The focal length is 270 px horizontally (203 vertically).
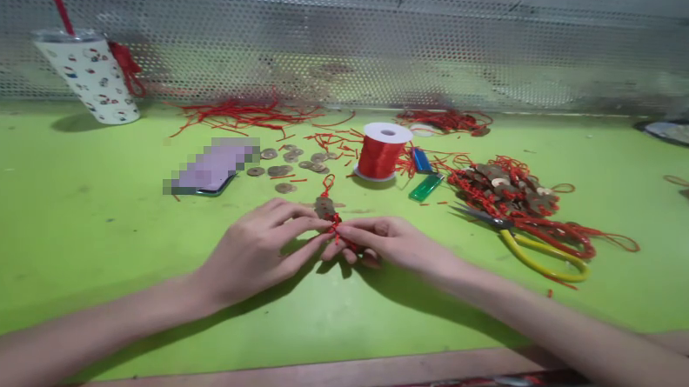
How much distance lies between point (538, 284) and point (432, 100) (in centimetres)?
64.4

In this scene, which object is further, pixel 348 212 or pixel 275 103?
pixel 275 103

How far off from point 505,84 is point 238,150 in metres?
0.92

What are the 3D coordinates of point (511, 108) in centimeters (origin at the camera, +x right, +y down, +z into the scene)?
(46.1, -31.6, 75.3)

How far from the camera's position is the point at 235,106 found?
56.6 centimetres

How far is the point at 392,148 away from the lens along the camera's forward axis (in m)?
0.38

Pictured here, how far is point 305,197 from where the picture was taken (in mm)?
377

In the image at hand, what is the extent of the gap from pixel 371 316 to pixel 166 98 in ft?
2.10

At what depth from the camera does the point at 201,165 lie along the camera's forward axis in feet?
1.28

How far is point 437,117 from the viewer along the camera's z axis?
1.974ft

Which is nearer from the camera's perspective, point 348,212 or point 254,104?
point 348,212

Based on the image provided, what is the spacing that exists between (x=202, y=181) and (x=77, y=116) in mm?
380

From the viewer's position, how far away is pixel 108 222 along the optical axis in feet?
1.03

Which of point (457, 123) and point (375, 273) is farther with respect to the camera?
point (457, 123)

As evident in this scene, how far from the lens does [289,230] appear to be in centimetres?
23.7

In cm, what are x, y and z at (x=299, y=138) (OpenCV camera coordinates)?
(-8.6, -13.7, 50.1)

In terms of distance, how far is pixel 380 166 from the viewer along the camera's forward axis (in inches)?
16.21

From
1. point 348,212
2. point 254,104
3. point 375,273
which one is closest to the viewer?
point 375,273

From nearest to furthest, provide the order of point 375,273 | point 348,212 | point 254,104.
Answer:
point 375,273 → point 348,212 → point 254,104

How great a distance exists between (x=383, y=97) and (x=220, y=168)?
54.5 cm

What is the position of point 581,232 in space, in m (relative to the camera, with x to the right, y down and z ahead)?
(0.302, 0.064, 0.371)

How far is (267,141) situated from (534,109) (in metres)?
0.75

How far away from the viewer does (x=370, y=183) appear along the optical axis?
419 millimetres
